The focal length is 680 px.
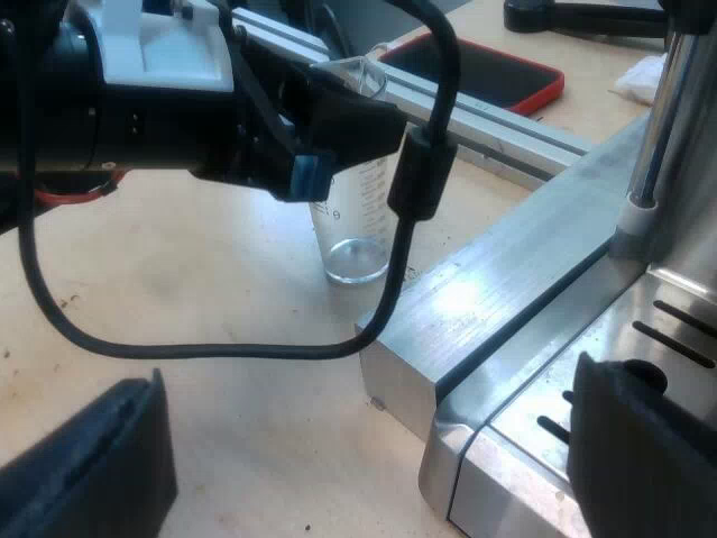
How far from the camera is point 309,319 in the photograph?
37.7 cm

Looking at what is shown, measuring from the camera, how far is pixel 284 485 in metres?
0.302

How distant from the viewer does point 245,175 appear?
0.283 m

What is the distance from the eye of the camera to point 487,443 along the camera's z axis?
24.3 cm

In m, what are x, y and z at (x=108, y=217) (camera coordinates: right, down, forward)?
(-0.170, -0.035, 0.471)

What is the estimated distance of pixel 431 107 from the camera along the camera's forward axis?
1.565 feet

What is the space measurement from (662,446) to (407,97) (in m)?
0.433

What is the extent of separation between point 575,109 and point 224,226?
264 mm

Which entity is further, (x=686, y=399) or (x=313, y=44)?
(x=313, y=44)

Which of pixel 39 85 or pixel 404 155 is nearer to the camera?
pixel 404 155

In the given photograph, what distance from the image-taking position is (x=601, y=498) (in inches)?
3.91

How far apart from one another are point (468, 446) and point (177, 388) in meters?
0.169

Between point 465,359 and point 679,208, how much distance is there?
0.103 meters

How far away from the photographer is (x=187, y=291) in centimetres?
40.6

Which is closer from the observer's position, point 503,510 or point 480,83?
point 503,510

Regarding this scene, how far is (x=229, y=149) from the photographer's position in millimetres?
287

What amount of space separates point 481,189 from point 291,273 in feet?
0.450

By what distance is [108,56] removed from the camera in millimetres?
250

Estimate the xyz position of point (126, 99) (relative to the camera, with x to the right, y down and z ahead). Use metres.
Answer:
(-0.086, -0.062, 0.257)

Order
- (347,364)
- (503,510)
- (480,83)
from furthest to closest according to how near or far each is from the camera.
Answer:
1. (480,83)
2. (347,364)
3. (503,510)

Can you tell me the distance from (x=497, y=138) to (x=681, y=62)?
20.6 centimetres

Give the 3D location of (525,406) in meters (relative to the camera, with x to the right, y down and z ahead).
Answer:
(0.062, 0.051, 0.252)

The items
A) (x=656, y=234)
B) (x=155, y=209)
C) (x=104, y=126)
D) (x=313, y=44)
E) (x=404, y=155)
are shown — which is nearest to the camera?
(x=404, y=155)
